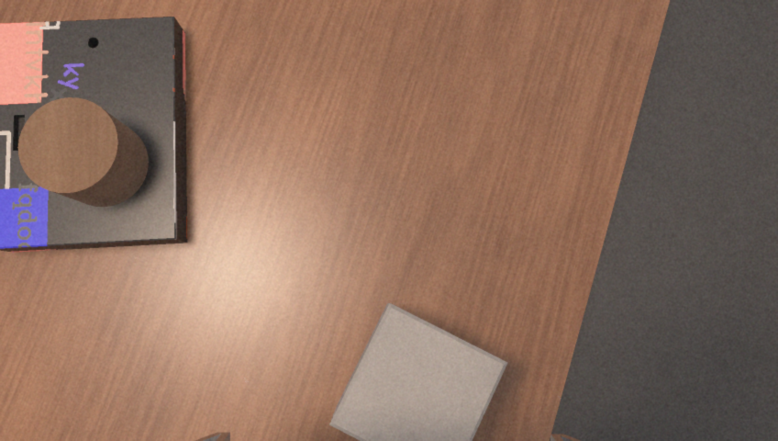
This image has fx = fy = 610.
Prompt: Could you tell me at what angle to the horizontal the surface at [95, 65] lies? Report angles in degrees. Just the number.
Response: 0

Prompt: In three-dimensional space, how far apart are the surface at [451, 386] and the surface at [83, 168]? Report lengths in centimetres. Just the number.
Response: 15.7

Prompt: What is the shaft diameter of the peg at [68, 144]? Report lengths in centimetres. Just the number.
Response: 3.7

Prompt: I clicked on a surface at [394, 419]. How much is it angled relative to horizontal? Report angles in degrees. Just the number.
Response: 0

